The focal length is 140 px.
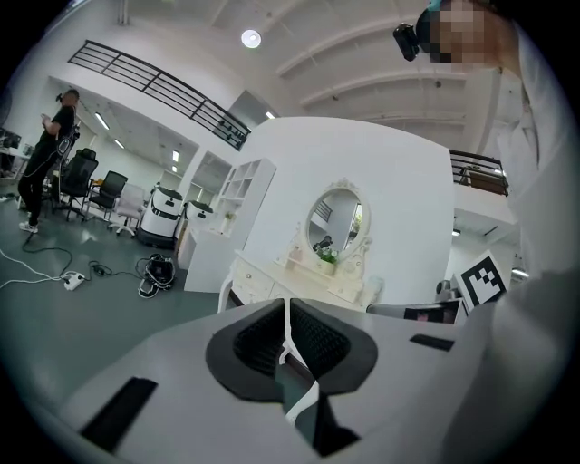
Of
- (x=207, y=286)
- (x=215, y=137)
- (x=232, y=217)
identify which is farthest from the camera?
(x=215, y=137)

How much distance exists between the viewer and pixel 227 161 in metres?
3.197

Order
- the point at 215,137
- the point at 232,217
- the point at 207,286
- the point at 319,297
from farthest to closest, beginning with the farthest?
1. the point at 215,137
2. the point at 232,217
3. the point at 207,286
4. the point at 319,297

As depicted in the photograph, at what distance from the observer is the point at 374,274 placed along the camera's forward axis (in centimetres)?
74.5

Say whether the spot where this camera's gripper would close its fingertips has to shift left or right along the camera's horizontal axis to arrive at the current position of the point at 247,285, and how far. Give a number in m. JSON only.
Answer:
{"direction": "left", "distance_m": 0.264}

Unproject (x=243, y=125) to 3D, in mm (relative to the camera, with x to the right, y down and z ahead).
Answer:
(-1306, -3145, 3314)

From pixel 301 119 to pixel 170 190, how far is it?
2.576 meters

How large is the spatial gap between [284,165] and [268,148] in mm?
859

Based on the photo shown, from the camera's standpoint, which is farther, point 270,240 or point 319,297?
point 270,240

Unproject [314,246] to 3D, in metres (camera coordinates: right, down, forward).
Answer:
(0.216, 0.108, 1.087)

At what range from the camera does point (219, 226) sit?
2.056 metres

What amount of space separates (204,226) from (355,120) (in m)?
2.756

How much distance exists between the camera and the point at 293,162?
1.609m

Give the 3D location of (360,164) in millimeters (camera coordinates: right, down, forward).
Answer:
(613, -580, 1016)

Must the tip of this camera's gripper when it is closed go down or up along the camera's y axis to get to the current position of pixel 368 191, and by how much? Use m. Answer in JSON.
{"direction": "up", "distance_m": 0.360}

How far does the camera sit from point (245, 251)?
1.680m

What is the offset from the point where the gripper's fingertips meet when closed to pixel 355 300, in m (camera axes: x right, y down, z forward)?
(0.372, 0.328, 0.569)

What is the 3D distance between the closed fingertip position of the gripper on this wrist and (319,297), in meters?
0.602

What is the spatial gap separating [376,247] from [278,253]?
2.781 ft

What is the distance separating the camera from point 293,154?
1.670 metres

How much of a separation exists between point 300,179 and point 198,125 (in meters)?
3.225

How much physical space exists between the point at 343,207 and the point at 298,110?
5232 millimetres

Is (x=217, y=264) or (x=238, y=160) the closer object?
(x=217, y=264)

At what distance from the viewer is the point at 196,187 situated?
4.027 m

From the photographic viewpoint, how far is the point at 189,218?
7.361 feet

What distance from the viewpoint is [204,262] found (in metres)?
1.386

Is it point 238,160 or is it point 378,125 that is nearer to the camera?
point 378,125
